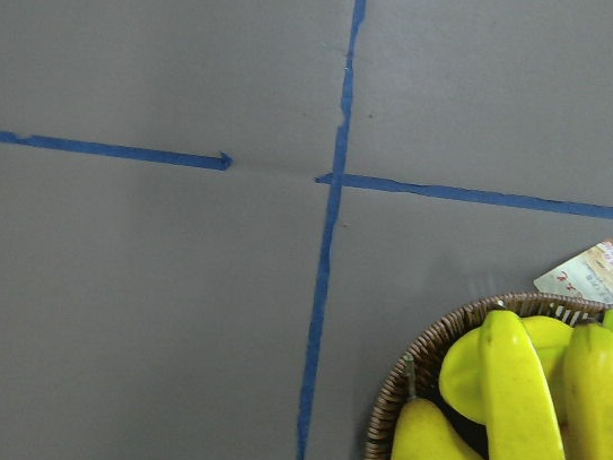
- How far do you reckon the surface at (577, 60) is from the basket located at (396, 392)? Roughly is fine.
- 316mm.
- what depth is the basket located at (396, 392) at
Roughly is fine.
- 356mm.
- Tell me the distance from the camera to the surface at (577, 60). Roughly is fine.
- 445mm.
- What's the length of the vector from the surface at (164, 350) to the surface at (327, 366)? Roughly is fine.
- 125mm.
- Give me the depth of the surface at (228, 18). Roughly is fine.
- 448mm.
